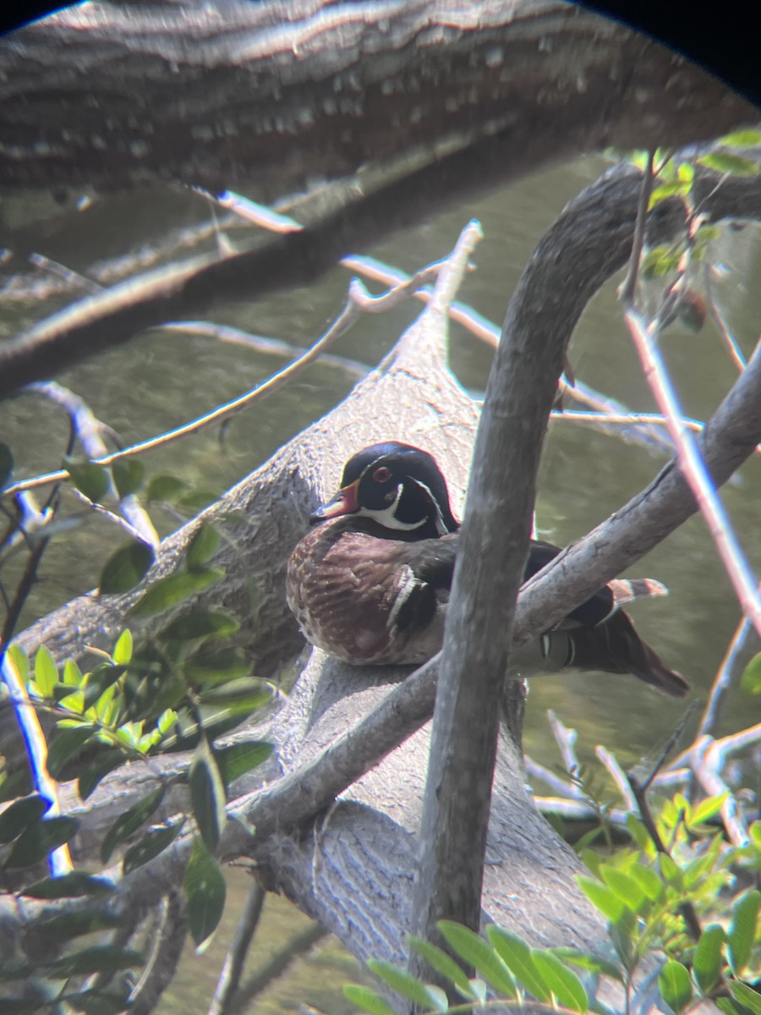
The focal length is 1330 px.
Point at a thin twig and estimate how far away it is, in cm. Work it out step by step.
Location: (661, 847)
Endpoints: (629, 772), (698, 939)
Size in the image = sqrt((698 - 629)**2 + (939 - 772)**2) = 181 px
Real size ~ 13.7 cm
Distance = focal length * real size / size in the image = 1330 * 13.7 / 181 = 100.7 cm
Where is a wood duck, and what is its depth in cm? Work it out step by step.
Location: (411, 578)
Endpoints: (304, 536), (688, 685)
Size in the image = sqrt((688 - 304)**2 + (685 - 536)**2) = 412 px
Real size ~ 36.7 cm
Distance = focal length * real size / size in the image = 1330 * 36.7 / 412 = 118.5 cm
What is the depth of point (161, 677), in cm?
73.2
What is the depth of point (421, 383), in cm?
149.1
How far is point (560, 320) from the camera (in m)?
0.774
